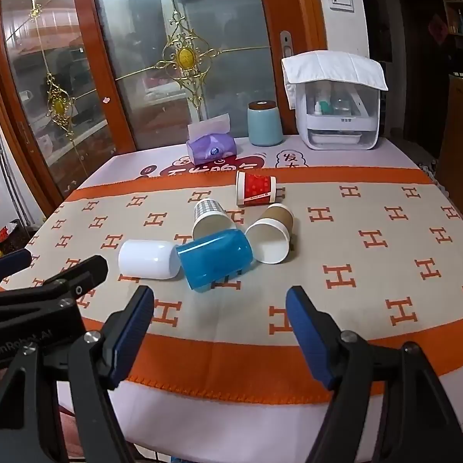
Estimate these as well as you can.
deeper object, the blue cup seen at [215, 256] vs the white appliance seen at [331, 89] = white appliance
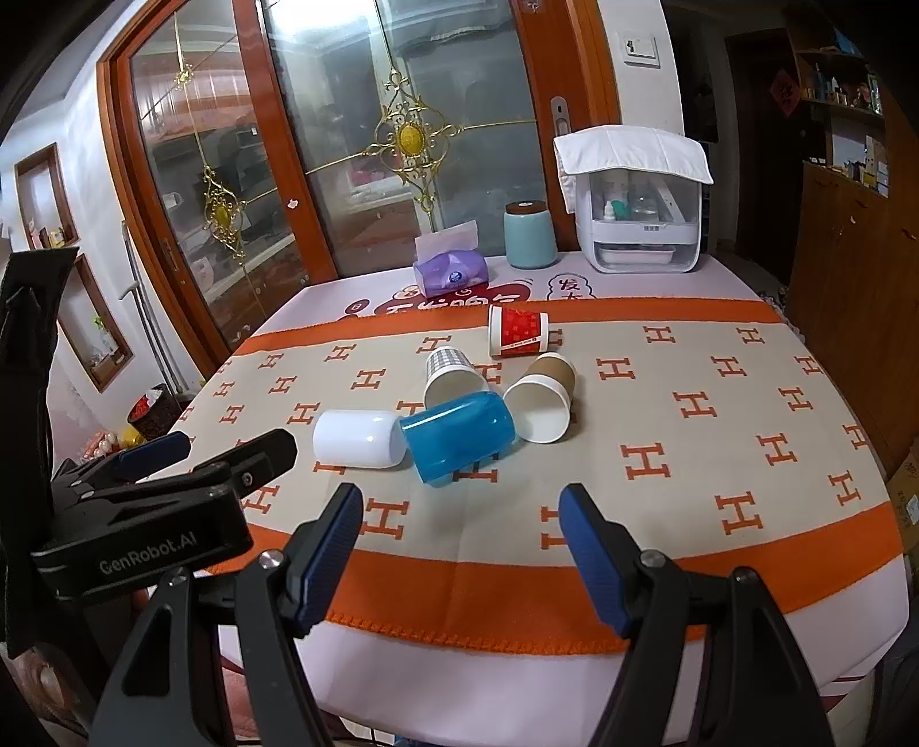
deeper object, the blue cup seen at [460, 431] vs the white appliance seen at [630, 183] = white appliance
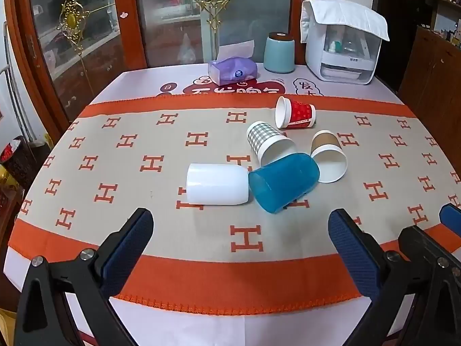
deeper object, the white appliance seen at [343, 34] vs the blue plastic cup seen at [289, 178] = white appliance
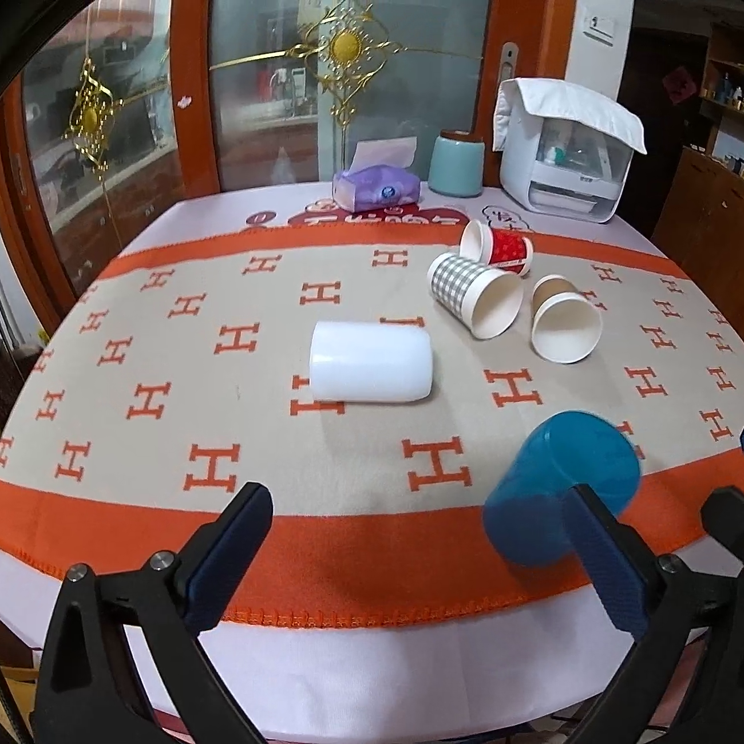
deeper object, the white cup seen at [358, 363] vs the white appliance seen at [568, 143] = white appliance
